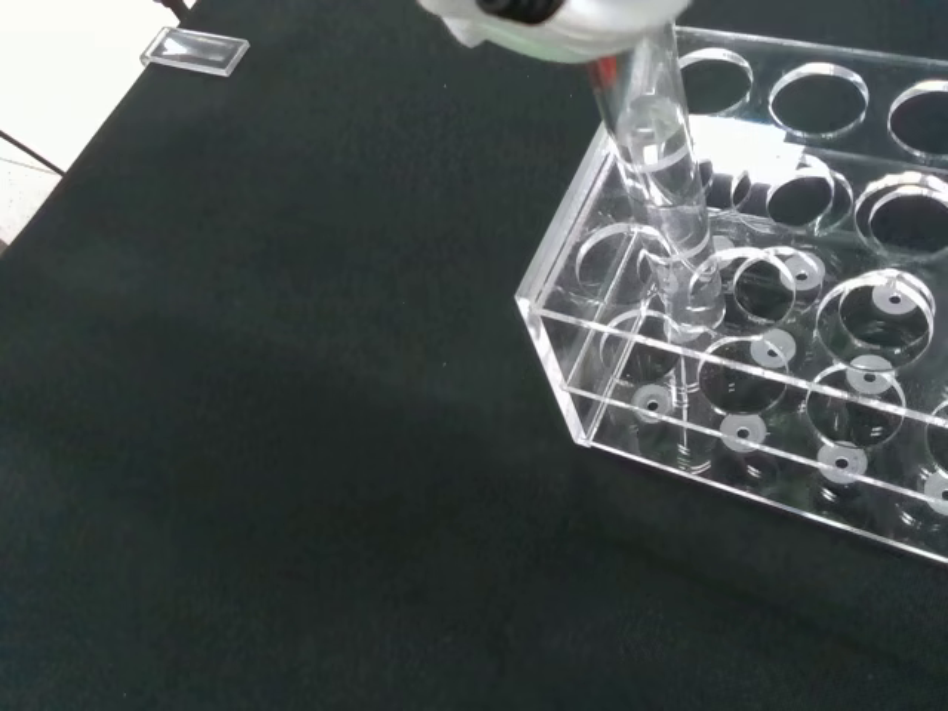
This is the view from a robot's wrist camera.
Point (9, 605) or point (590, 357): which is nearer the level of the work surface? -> point (9, 605)
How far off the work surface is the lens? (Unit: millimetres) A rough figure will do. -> about 226mm
